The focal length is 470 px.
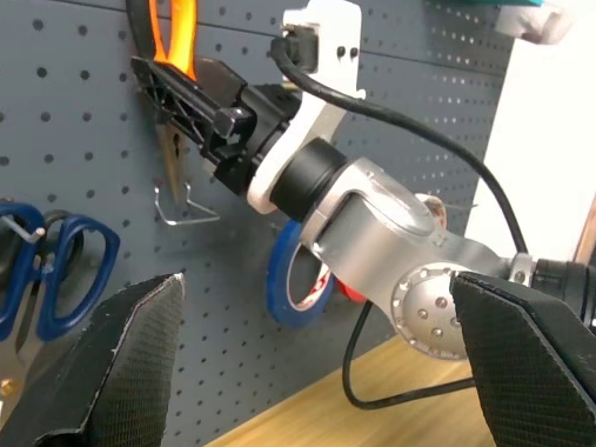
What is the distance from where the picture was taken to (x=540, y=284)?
8.85 inches

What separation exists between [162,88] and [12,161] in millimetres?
98

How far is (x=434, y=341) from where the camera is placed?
9.52 inches

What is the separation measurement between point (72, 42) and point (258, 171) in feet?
0.442

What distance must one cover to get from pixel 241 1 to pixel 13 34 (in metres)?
0.160

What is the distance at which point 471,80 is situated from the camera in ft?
2.073

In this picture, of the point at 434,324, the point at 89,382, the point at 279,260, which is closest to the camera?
the point at 89,382

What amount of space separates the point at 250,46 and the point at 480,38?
385 millimetres

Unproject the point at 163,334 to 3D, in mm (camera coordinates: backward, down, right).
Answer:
(-91, 22, -27)

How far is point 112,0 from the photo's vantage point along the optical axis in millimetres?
276

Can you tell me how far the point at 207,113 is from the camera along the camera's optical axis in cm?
24.4

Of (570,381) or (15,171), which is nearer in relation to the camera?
(570,381)

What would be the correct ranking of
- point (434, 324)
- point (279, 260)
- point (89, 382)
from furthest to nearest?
point (279, 260) → point (434, 324) → point (89, 382)

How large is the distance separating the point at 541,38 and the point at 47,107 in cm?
59.9

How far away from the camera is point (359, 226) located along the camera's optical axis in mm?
242

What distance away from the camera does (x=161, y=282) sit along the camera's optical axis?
0.304ft

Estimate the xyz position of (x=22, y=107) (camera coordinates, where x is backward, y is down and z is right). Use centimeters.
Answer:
(-25.8, -6.6, -15.7)

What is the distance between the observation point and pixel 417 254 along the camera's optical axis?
0.778 ft

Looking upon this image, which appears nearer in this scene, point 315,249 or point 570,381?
point 570,381

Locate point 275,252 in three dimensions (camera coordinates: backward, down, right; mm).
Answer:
(-388, 24, -19)

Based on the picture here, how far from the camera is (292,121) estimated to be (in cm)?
25.4

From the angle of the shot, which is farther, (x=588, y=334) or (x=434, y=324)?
(x=434, y=324)

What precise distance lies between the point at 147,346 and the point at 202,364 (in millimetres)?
373
